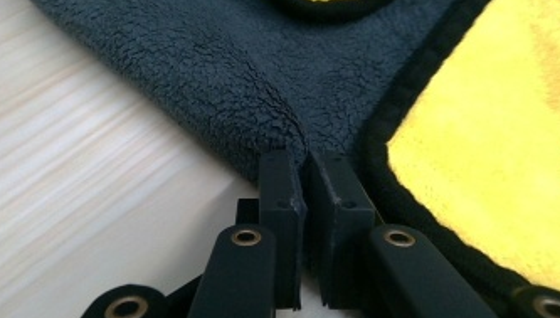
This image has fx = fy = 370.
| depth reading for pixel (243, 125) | 9.6 centimetres |
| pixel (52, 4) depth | 10.7 centimetres |
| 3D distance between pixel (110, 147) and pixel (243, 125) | 5.3 centimetres |
